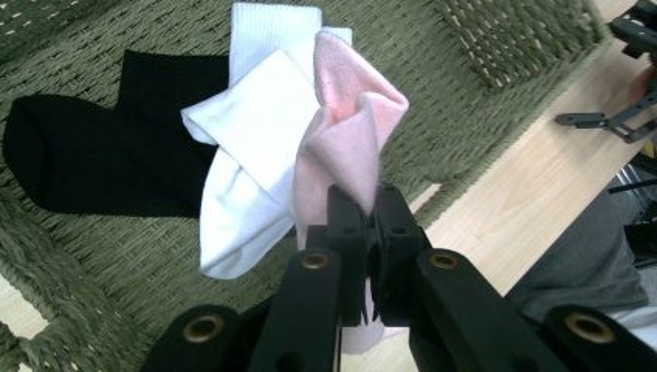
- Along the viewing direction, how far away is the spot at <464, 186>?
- 19.2cm
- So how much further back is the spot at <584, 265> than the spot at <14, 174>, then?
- 23.1cm
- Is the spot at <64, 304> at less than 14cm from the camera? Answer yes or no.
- no
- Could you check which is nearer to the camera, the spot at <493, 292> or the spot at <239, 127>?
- the spot at <493, 292>
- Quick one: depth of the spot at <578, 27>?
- 23.3cm
